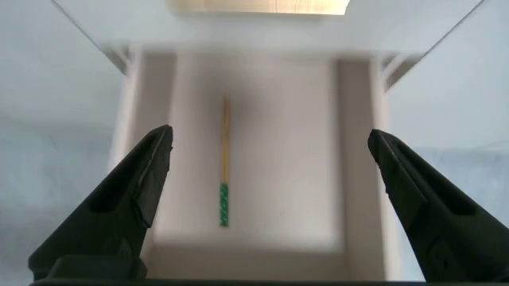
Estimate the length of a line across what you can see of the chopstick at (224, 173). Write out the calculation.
Real size: about 23.2 cm
Edges: (223, 226), (226, 98)
Apparent size = sqrt((226 - 223)^2 + (226 - 98)^2) = 128 px
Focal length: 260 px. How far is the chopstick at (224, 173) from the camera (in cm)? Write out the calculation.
Depth = focal length * real size / apparent size = 260 * 23.2 / 128 = 47.1 cm
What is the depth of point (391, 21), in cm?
27.0
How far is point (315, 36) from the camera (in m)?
0.30
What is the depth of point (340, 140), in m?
0.46
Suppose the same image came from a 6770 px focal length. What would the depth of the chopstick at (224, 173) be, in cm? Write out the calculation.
Depth = focal length * real size / apparent size = 6770 * 23.2 / 128 = 1227.1 cm
